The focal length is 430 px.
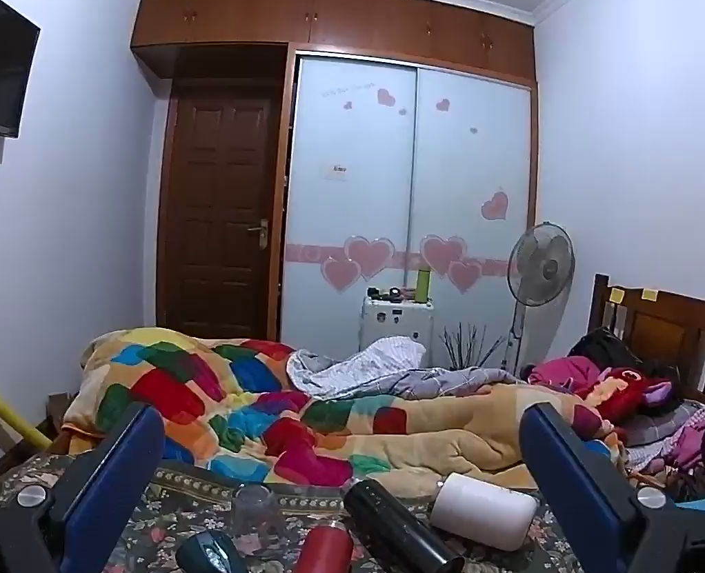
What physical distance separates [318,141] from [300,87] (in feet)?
1.124

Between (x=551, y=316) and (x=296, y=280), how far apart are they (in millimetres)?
1434

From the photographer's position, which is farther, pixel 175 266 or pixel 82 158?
pixel 175 266

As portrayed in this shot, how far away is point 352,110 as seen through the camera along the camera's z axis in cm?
223.8

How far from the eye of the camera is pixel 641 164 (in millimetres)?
1424

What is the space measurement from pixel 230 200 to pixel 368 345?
4.752 ft

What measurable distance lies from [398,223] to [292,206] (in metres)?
0.594

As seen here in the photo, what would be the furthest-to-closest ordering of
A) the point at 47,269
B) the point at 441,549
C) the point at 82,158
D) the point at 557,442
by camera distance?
1. the point at 82,158
2. the point at 47,269
3. the point at 441,549
4. the point at 557,442

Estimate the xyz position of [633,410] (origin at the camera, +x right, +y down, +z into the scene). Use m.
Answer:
(0.839, 0.368, 1.023)

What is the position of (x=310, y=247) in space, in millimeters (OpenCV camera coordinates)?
(-228, -212, 2318)

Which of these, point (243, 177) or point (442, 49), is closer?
point (442, 49)

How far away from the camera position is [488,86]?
2276 millimetres

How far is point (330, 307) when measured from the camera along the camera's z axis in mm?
2362

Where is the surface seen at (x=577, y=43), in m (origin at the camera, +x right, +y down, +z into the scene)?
(1.227, -1.316, 1.789)

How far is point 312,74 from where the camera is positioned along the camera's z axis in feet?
7.181

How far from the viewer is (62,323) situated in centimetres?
165.5

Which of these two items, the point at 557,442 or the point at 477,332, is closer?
the point at 557,442

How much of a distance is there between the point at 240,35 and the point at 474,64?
4.553ft

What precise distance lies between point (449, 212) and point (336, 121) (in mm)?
818

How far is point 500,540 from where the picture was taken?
439 mm

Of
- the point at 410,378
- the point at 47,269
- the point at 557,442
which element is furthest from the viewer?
the point at 47,269

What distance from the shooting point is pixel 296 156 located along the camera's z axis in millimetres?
2246

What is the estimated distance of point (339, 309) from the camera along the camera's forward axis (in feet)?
7.768
